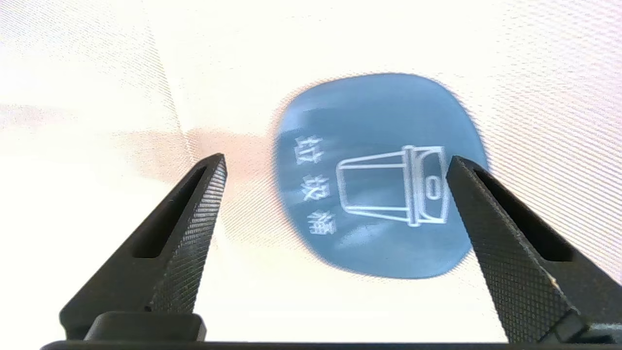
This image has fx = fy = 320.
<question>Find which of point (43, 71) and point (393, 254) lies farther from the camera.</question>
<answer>point (43, 71)</answer>
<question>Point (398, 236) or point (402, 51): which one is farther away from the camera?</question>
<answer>point (398, 236)</answer>
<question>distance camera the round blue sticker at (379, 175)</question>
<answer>around 15.8 centimetres</answer>
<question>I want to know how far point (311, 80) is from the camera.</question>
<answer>around 15.5 centimetres</answer>
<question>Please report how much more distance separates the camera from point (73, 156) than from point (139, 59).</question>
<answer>around 6.8 centimetres</answer>
